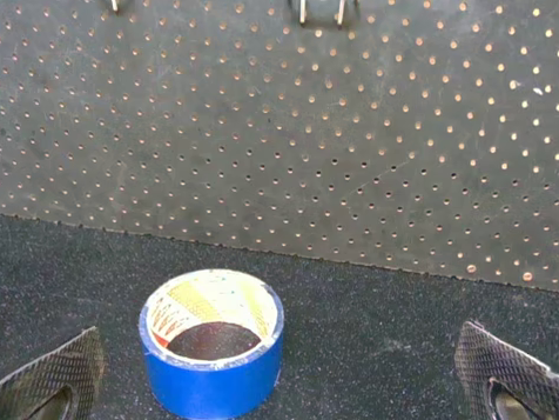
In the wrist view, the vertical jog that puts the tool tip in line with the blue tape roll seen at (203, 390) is 0.117 m down.
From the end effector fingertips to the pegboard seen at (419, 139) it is 0.269 m.
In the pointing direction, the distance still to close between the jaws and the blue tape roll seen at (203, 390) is 0.069 m.
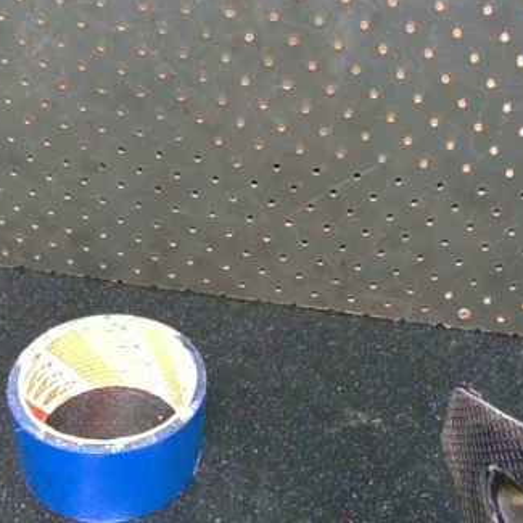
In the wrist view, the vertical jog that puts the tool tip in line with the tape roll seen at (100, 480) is 0.116 m down.
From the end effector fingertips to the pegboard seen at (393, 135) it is 0.268 m.
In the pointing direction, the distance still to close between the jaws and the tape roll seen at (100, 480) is 0.069 m.
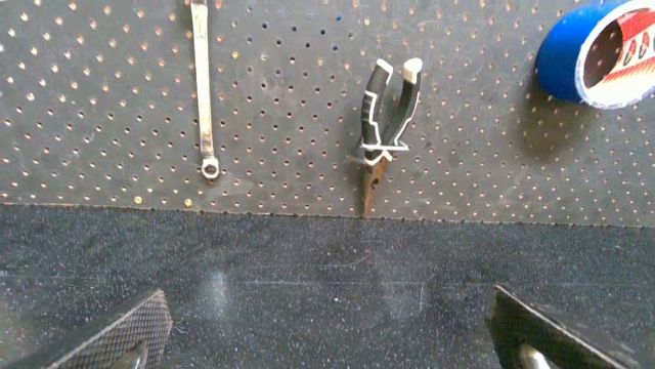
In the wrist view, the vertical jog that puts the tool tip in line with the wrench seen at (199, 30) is 0.067 m up.
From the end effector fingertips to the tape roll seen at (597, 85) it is 0.378 m.
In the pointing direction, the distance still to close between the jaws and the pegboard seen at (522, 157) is 0.299 m.
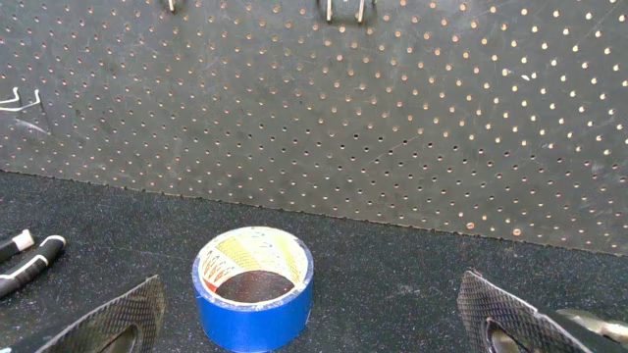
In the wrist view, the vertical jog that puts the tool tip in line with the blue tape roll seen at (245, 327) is 0.116 m down.
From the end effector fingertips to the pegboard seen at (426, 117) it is 0.268 m.
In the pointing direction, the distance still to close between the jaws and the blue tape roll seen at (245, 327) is 0.069 m.
